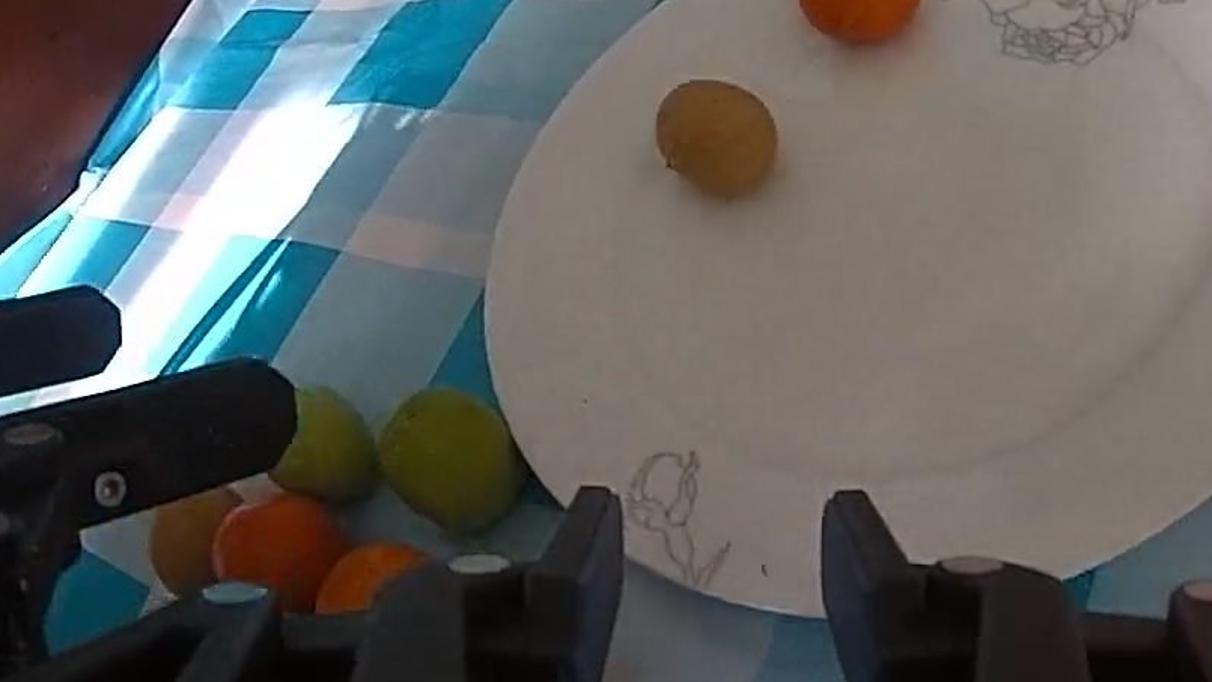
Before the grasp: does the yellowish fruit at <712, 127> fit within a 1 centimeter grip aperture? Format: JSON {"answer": false}
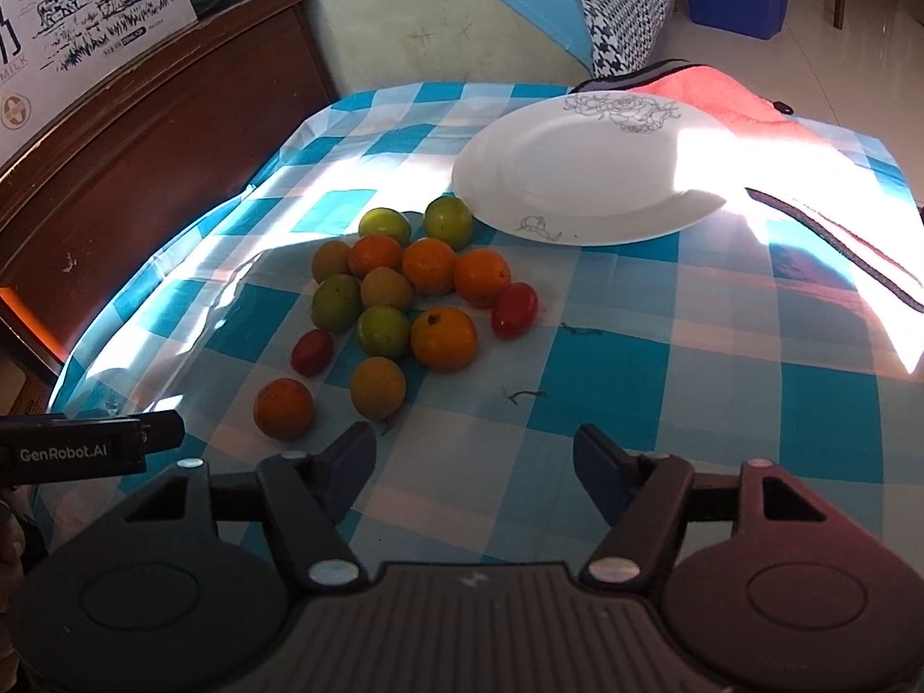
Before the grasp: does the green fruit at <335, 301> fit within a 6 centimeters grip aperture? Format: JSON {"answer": true}
